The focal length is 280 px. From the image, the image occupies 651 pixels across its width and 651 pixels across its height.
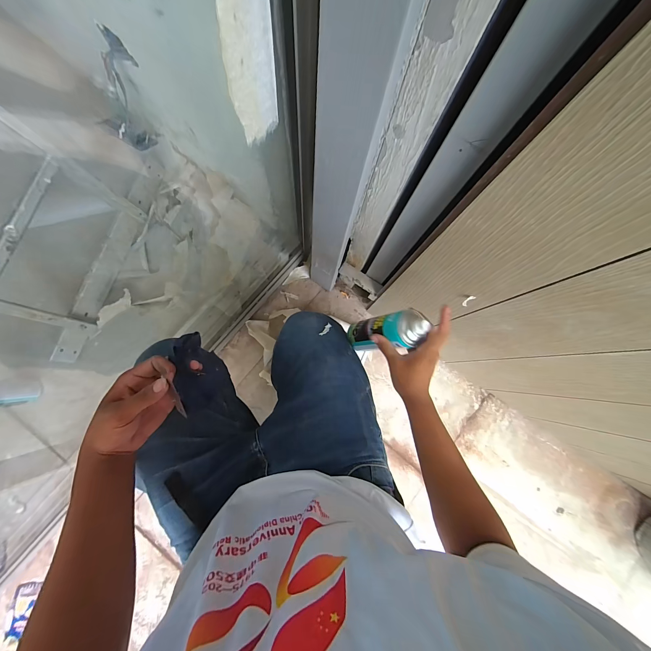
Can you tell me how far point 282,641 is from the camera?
0.20 m

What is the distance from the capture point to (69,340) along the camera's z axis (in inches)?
28.22

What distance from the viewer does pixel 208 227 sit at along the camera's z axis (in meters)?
0.82

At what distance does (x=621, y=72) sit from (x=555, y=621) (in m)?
0.34

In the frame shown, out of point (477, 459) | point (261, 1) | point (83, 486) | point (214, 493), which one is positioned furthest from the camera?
point (477, 459)

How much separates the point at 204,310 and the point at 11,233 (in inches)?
15.71

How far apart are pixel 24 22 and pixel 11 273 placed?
2.652ft

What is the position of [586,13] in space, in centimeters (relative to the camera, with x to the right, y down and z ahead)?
(16.7, -19.9, 17.9)

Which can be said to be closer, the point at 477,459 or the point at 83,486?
the point at 83,486

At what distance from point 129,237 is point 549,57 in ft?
3.06

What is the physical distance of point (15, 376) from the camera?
0.78 metres

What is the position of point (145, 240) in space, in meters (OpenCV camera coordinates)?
(-0.520, -0.244, 0.809)

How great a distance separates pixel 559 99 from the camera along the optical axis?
19.7 cm

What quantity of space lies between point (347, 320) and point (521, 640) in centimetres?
73.5

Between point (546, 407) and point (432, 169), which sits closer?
point (432, 169)

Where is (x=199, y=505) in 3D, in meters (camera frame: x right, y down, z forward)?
(-0.184, 0.262, 0.409)

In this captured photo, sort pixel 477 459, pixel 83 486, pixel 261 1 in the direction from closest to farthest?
pixel 261 1
pixel 83 486
pixel 477 459

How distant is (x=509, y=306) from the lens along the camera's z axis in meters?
0.43

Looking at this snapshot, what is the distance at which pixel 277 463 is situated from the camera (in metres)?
0.44

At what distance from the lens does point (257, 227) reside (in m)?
0.81

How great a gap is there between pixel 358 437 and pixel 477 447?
1.854ft

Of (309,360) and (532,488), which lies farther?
(532,488)

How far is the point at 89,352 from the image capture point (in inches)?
29.83
